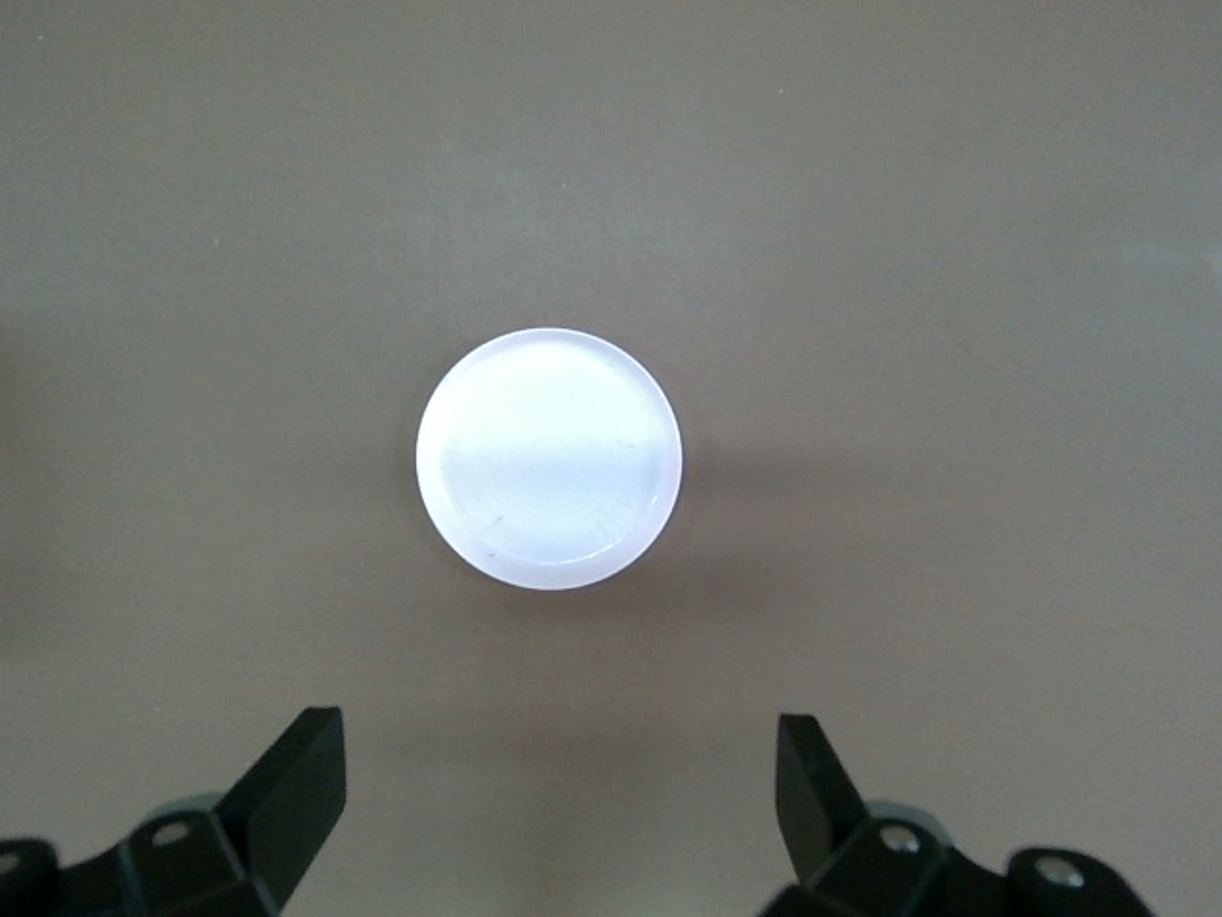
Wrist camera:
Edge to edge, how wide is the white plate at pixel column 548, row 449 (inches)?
Somewhere near 7.3 inches.
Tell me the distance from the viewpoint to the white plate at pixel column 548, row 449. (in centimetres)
I'd say 52.7 centimetres.
